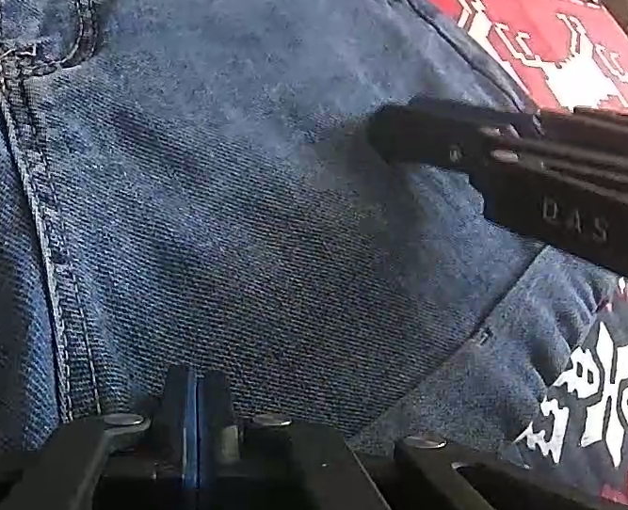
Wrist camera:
Tell which is farther away: the spot at (545,65) or the spot at (417,488).
=> spot at (545,65)
Is the spot at (554,373) more distant from the camera than 20 centimeters? Yes or no?
=> yes
How far into the scene is the spot at (135,74), counting from the camera, in cm? Number only.
=> 20
From the spot at (415,0), how far is the spot at (554,373), in cm? Number only.
=> 19
How big is the depth gap between the spot at (415,0) and the spot at (219,419), in cm? Number only.
=> 21
What depth does the camera see the spot at (280,206) at, in cm? Number only.
=> 21
how far is it the spot at (545,65) to the spot at (135,74)
Give it in cm. Number only.
=> 27
